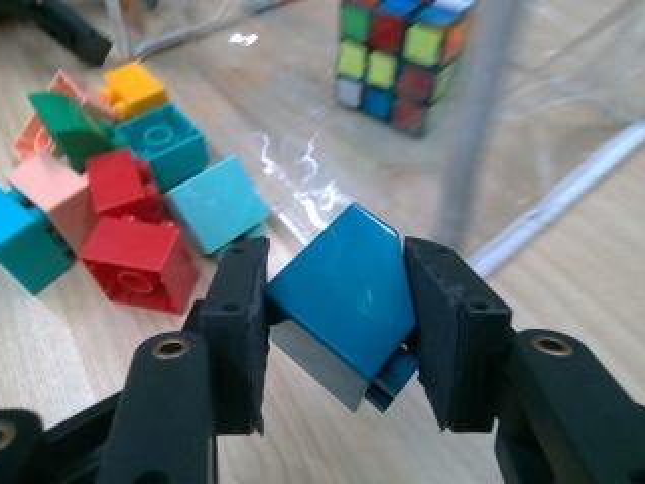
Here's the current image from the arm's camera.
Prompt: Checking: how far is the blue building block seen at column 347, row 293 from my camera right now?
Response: 9.6 cm

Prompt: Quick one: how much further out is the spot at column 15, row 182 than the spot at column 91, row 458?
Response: 10.5 cm

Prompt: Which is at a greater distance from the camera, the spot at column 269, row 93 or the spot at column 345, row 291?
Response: the spot at column 269, row 93

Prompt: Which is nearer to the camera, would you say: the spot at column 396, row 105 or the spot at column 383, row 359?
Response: the spot at column 383, row 359

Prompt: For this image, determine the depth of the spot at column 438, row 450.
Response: 14.3 cm

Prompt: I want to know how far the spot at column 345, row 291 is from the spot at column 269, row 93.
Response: 18.9 cm

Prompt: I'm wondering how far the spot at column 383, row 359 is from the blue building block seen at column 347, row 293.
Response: 1.6 cm

